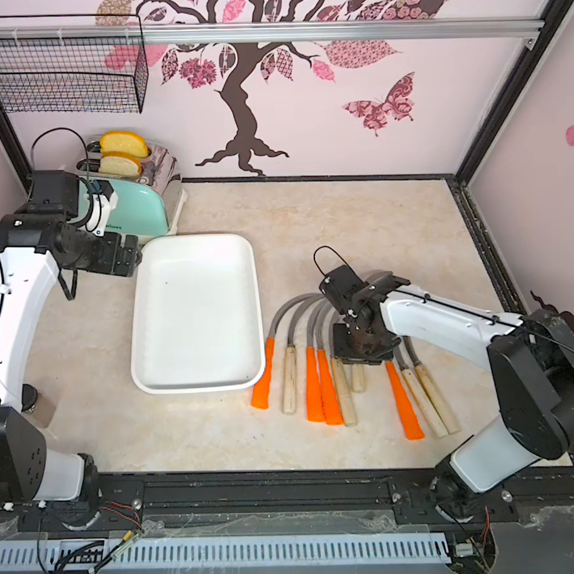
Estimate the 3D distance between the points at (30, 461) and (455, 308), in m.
0.512
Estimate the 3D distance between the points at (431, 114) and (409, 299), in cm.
71.1
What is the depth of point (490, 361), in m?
0.481
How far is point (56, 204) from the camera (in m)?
0.608
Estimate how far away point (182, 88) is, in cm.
107.2
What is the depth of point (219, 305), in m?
0.980
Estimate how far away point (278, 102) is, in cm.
111.2
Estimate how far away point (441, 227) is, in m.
1.140
